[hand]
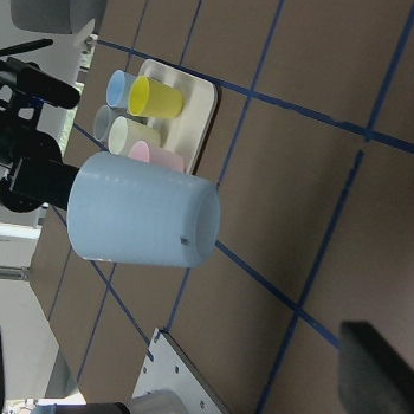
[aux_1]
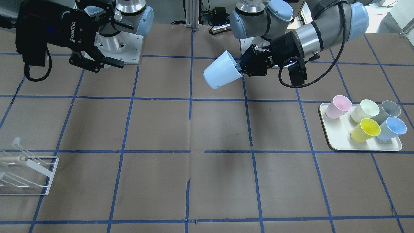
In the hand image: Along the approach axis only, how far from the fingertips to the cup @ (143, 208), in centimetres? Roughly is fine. approximately 20 cm
